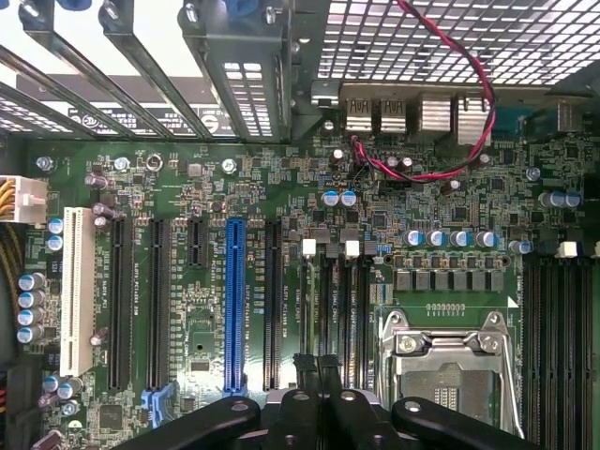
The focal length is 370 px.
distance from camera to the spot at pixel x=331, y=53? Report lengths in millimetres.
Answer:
147 mm
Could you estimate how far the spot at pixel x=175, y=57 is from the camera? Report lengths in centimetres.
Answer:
11 cm
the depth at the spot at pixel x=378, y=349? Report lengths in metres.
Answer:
0.21 m
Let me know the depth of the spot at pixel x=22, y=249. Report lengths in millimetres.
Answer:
200 mm
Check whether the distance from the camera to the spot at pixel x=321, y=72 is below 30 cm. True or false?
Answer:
true
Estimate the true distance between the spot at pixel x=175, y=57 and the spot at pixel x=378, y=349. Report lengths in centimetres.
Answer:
17 cm
